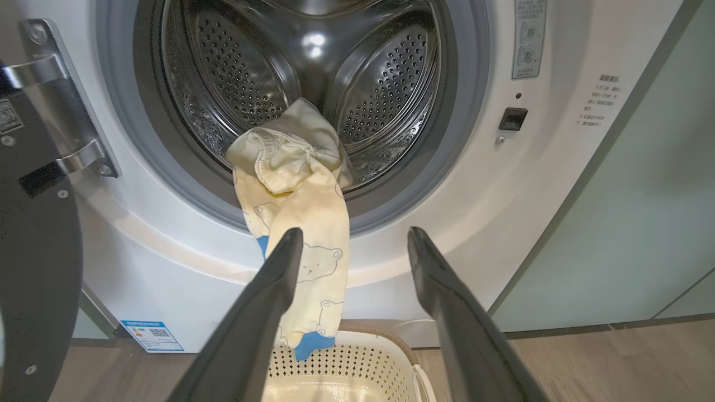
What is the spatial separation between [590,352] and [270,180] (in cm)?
75.3

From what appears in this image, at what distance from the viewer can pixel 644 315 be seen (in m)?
0.533

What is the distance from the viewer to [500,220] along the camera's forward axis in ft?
1.038

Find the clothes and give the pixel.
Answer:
(308, 233)

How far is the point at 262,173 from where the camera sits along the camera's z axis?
1.201ft

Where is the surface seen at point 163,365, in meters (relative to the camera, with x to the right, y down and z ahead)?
(-0.368, 0.328, 0.508)

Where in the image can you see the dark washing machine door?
(33, 268)

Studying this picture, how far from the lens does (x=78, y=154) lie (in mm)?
230

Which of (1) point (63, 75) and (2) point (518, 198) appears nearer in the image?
(1) point (63, 75)

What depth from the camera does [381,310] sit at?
42.4 cm

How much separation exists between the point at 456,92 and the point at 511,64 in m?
0.049

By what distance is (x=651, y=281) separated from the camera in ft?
1.452

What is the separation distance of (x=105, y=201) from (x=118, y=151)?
0.069 metres

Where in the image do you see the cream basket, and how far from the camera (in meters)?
(357, 363), 0.471 meters

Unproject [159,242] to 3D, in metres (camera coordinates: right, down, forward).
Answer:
(-0.231, 0.055, 0.318)

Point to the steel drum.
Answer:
(313, 73)

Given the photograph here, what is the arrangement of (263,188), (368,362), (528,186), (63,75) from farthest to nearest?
(368,362), (263,188), (528,186), (63,75)

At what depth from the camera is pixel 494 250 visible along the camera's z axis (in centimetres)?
34.9

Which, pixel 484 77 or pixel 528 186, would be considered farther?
pixel 528 186

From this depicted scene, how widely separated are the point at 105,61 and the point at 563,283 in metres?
0.610

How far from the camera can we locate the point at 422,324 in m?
0.460
